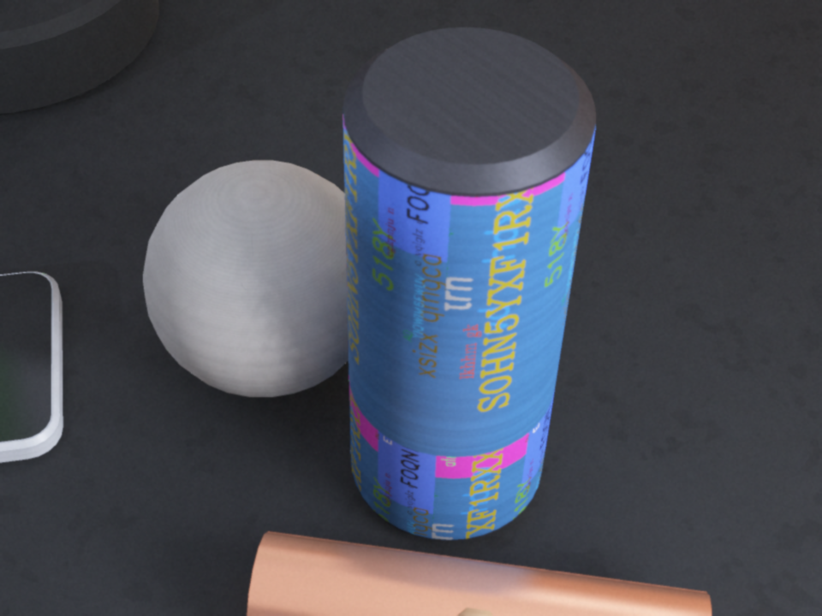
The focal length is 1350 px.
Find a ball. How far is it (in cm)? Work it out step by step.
Position in the image: (253, 279)
Endpoints: (242, 162), (247, 396)
Size in the image = √((247 − 242)² + (396 − 162)²) = 234 px
Real size ≈ 6.4 cm
Depth = focal length × real size / size in the image = 1350 × 6.4 / 234 = 36.9 cm
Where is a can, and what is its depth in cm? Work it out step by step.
Position in the image: (459, 271)
Endpoints: (347, 284), (570, 284)
Size in the image = 570 − 347 = 223 px
Real size ≈ 5.1 cm
Depth = focal length × real size / size in the image = 1350 × 5.1 / 223 = 30.9 cm
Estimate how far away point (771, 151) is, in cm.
47.2
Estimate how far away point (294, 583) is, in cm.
32.4
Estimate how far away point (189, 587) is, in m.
0.351
